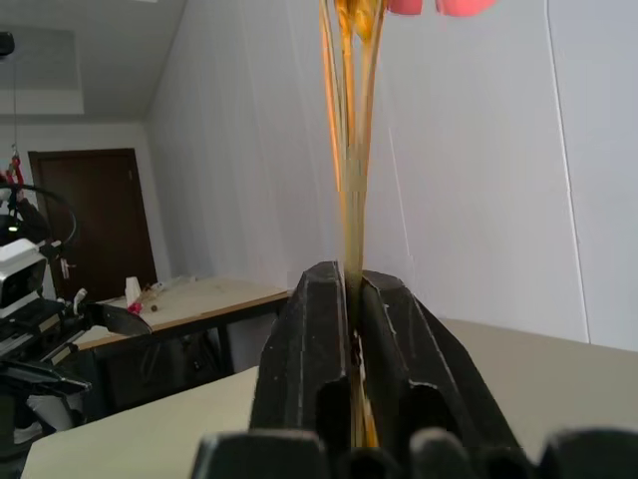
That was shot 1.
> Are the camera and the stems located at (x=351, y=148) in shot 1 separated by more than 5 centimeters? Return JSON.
{"estimate": true}
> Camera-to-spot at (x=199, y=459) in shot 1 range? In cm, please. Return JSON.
{"estimate_cm": 4.7}
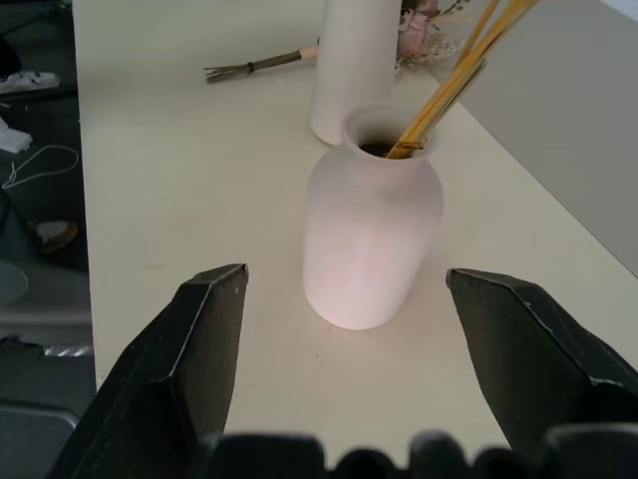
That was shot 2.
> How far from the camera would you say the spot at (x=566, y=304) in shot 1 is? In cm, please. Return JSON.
{"estimate_cm": 61.4}
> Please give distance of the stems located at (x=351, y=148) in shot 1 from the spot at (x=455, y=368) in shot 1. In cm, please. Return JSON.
{"estimate_cm": 4.5}
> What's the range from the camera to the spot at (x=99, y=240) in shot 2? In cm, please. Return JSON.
{"estimate_cm": 31.1}
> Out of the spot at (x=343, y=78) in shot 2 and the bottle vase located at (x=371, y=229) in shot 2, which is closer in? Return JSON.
{"estimate": "bottle vase located at (x=371, y=229) in shot 2"}
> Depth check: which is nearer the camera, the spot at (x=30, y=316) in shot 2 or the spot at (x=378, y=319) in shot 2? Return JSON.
{"estimate": "spot at (x=378, y=319) in shot 2"}
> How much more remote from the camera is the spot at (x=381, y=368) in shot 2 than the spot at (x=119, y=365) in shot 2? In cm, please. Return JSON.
{"estimate_cm": 20.0}
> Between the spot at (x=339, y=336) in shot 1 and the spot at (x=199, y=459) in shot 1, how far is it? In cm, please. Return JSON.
{"estimate_cm": 2.8}
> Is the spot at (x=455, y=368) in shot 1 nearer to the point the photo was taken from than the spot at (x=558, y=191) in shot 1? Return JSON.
{"estimate": true}
